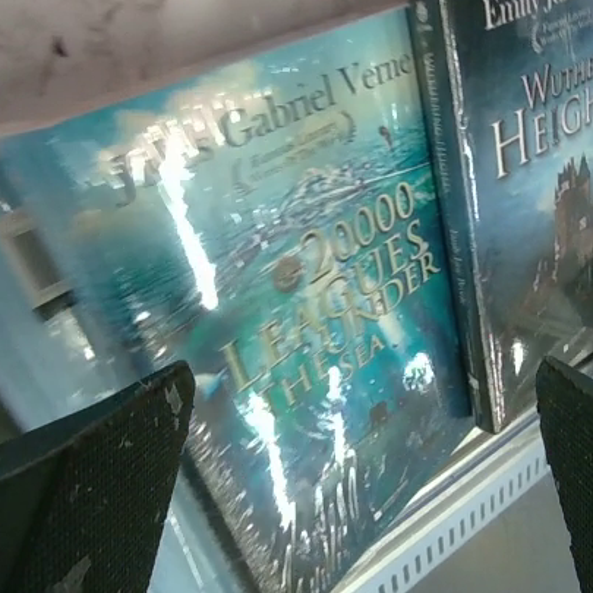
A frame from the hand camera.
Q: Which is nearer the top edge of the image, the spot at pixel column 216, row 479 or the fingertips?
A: the fingertips
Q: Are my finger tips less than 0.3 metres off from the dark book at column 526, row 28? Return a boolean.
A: true
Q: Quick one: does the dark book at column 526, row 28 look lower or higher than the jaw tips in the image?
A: higher
